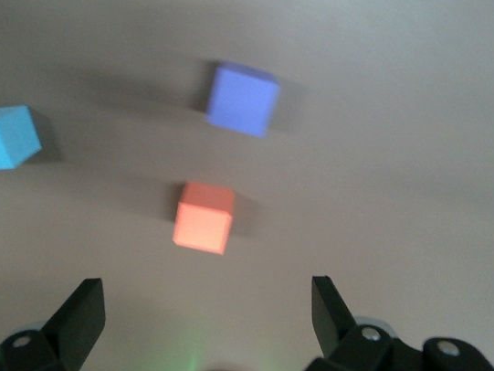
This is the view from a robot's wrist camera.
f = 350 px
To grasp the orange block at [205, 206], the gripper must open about 66 millimeters.
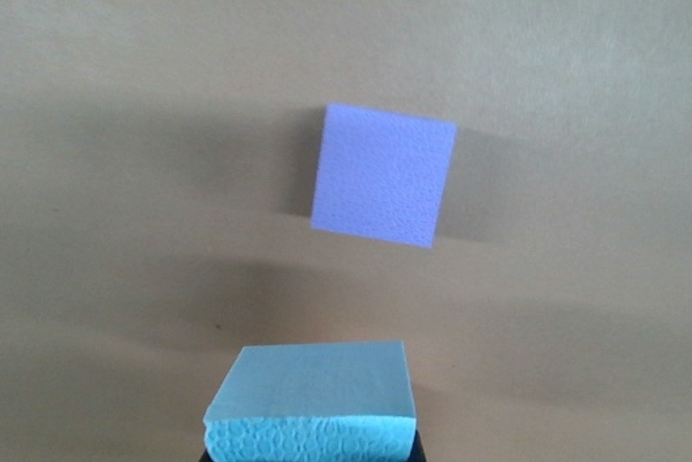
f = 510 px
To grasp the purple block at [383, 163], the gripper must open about 60 millimeters.
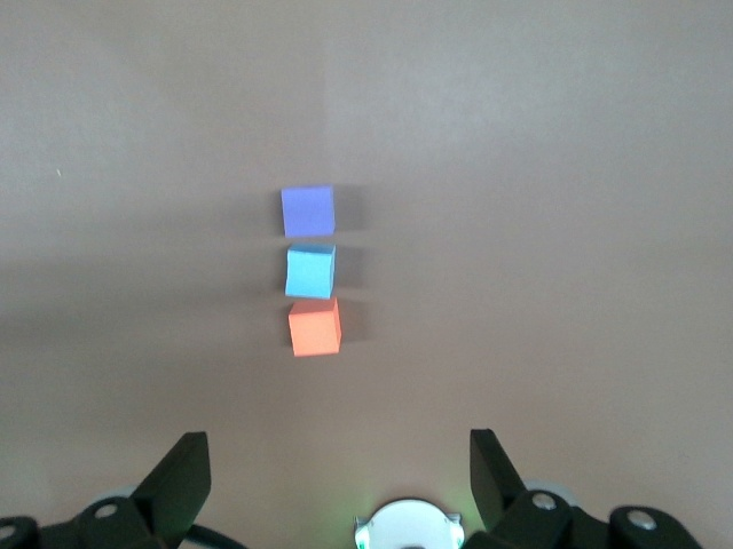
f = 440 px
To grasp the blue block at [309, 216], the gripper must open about 64 millimeters.
